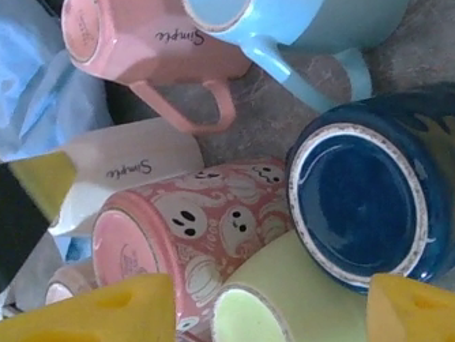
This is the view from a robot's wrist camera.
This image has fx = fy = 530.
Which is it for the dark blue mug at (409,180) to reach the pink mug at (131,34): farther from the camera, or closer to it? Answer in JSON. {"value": "farther"}
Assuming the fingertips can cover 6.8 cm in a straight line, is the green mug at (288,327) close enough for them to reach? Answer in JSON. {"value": false}
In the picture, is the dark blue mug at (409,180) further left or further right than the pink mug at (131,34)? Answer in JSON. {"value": "right"}
